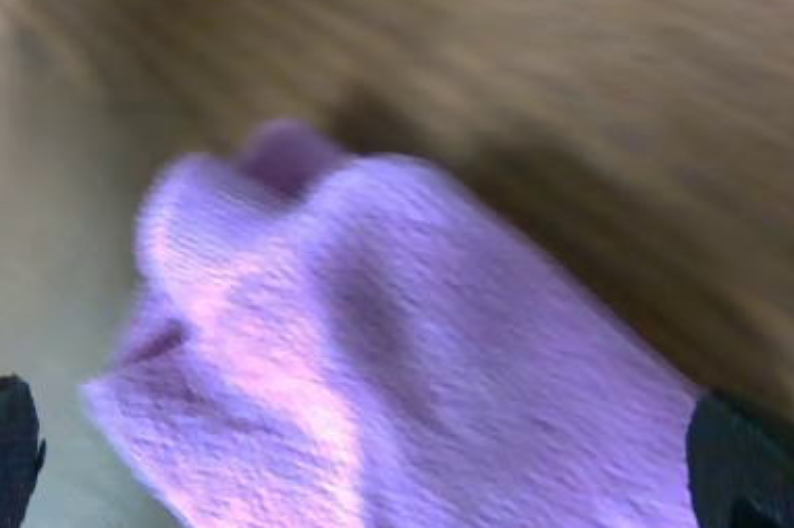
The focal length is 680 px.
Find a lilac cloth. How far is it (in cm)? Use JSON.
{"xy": [379, 400], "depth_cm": 13.4}
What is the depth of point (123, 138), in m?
0.24
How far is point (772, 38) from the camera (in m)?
0.17
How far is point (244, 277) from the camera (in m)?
0.15
